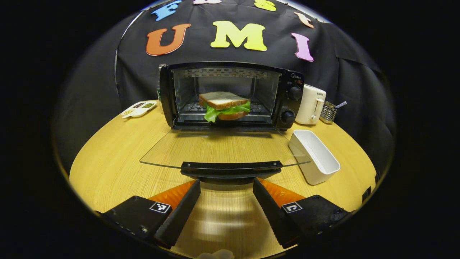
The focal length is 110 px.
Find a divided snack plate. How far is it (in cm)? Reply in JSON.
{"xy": [139, 110], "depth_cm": 36.7}
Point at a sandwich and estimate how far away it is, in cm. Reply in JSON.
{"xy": [227, 106], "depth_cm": 25.0}
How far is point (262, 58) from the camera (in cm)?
49.9
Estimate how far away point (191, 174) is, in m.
0.138
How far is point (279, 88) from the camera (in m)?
0.223
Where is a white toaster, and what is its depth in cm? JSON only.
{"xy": [313, 96], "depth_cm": 27.5}
